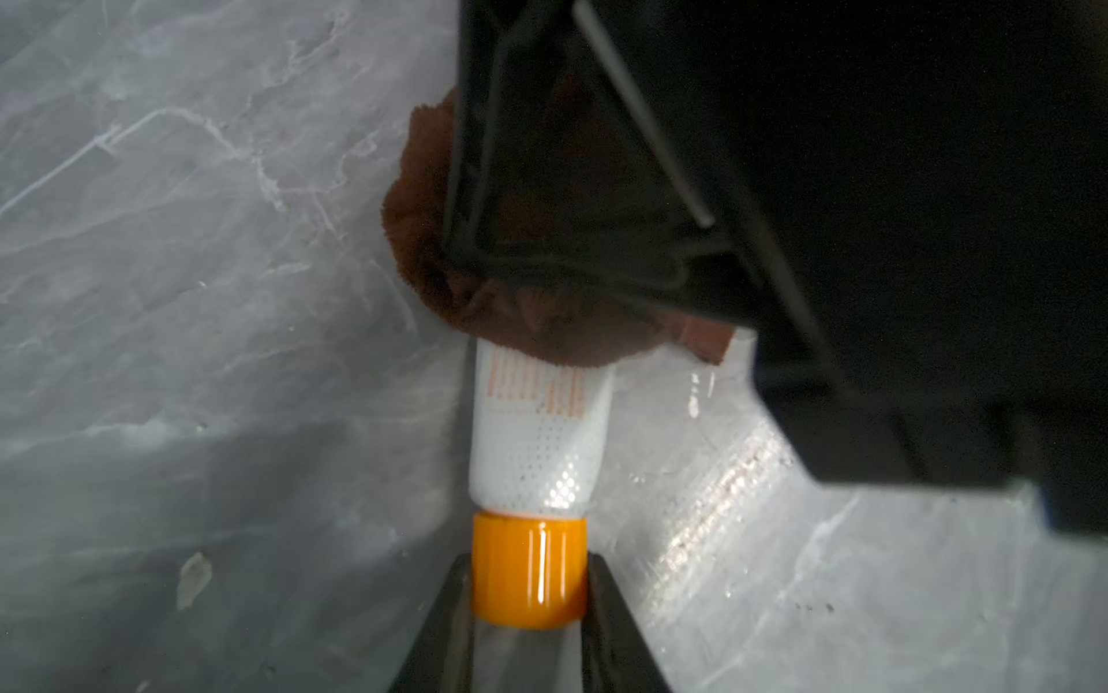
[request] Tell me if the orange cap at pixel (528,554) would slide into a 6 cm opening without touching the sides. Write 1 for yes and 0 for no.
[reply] 1
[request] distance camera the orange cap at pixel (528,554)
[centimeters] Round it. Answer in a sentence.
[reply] The orange cap at pixel (528,554) sits about 9 cm away.
